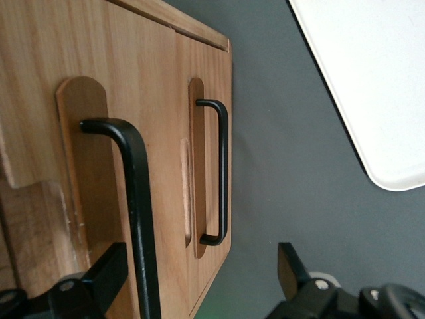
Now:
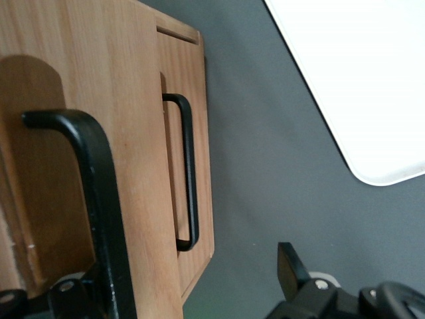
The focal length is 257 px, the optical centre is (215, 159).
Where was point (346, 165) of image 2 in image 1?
[364, 170]
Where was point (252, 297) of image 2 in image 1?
[264, 292]
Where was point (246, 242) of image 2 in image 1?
[262, 239]
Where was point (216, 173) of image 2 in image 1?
[237, 173]
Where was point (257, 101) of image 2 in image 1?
[281, 107]
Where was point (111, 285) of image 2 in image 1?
on the gripper
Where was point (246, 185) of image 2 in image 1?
[266, 186]
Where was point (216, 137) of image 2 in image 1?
[239, 139]
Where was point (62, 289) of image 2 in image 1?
on the gripper
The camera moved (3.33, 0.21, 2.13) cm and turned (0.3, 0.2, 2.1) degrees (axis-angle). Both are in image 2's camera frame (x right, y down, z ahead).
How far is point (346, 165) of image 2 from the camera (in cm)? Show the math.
In image 1: (364, 170)
Lens distortion: small
With the camera's turn undone = (364, 170) rotated by (-0.3, -0.2, -2.1) degrees = (363, 166)
Disparity in x = 363 − 346 = 17 px
Pixels from centre = 363 − 215 = 148 px
Depth = (focal length × move right − pixels from centre × move ahead) ÷ disparity = (257 × 3.33 − 148 × 2.13) ÷ 17 = (855.81 − 315.24) ÷ 17 = 540.57 ÷ 17 = 31.8 cm
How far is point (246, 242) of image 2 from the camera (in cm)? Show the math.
In image 1: (262, 239)
Lens distortion: small
With the camera's turn undone = (262, 239) rotated by (-0.3, -0.2, -2.1) degrees = (264, 239)
Disparity in x = 264 − 246 = 18 px
Pixels from centre = 264 − 215 = 49 px
Depth = (focal length × move right − pixels from centre × move ahead) ÷ disparity = (257 × 3.33 − 49 × 2.13) ÷ 18 = (855.81 − 104.37) ÷ 18 = 751.44 ÷ 18 = 41.7 cm
